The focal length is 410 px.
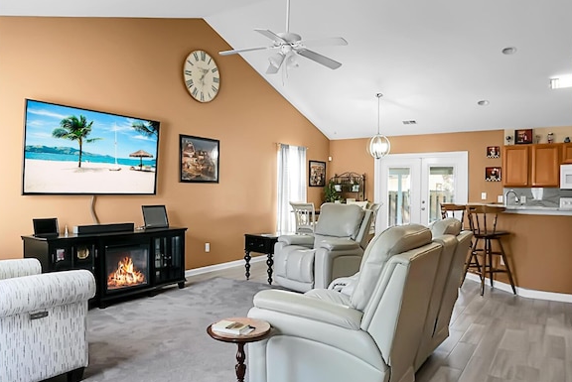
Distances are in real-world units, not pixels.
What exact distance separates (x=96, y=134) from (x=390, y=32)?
384 cm

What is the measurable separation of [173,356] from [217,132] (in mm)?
4063

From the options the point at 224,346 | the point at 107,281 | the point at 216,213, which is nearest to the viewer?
the point at 224,346

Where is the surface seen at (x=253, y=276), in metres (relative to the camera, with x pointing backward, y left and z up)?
(-6.04, 0.47, -1.25)

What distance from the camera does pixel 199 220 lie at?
6191 mm

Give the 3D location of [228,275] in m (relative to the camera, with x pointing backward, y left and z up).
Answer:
(-6.08, 0.84, -1.24)

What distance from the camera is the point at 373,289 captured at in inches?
83.4

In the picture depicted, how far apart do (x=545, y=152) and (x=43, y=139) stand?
7.55 m

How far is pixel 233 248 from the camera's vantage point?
6829mm

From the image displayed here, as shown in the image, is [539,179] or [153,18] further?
[539,179]

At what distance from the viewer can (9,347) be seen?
2.32 metres

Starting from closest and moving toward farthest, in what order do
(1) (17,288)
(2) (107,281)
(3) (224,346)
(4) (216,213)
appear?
1. (1) (17,288)
2. (3) (224,346)
3. (2) (107,281)
4. (4) (216,213)

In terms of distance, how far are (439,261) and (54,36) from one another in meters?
4.44

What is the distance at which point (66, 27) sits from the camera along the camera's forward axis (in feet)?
14.9

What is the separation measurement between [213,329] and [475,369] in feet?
6.42

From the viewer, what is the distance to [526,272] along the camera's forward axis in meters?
4.99

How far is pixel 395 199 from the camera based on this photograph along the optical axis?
895 centimetres

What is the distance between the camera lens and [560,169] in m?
6.98

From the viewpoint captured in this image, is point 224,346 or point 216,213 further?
point 216,213

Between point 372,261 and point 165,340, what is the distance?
2.15 m

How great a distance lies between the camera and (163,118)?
563cm

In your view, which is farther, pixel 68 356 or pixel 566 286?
pixel 566 286

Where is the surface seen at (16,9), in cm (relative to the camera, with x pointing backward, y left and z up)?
(-385, 248, 167)
